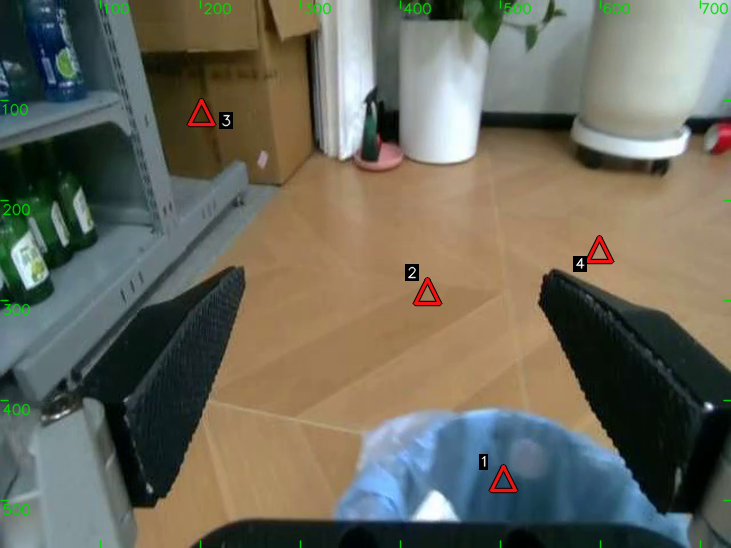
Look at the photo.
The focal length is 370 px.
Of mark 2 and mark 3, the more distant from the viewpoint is mark 3.
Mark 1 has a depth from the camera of 35.1 cm.
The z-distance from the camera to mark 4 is 104.8 cm.
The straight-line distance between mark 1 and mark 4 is 90.2 cm.
